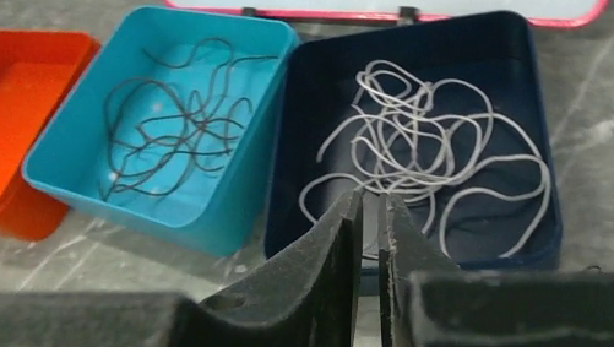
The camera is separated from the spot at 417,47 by 39.9 cm.
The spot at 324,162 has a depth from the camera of 42.0 cm.
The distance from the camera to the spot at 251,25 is 45.3 cm.
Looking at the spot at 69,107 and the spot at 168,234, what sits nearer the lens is the spot at 168,234.
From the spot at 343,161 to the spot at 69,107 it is 24.2 cm.
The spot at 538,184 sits 34.6 cm from the camera.
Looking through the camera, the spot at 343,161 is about 41.5 cm away.
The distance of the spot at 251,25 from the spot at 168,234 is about 18.2 cm.
